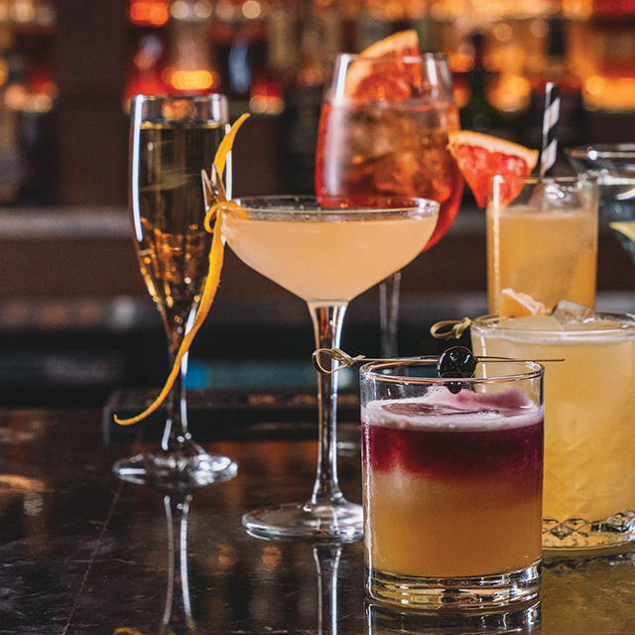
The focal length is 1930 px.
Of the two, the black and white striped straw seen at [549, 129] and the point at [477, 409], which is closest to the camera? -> Between the point at [477, 409] and the black and white striped straw seen at [549, 129], the nearer to the camera turns out to be the point at [477, 409].
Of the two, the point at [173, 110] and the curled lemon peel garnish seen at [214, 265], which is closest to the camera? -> Between the curled lemon peel garnish seen at [214, 265] and the point at [173, 110], the nearer to the camera turns out to be the curled lemon peel garnish seen at [214, 265].
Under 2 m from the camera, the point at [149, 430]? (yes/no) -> Yes.
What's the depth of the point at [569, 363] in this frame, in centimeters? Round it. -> Measured from the camera, the point at [569, 363] is 90 cm away.
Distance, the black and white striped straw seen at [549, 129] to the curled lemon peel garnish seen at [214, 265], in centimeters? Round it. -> The straight-line distance between the black and white striped straw seen at [549, 129] and the curled lemon peel garnish seen at [214, 265] is 22 cm.
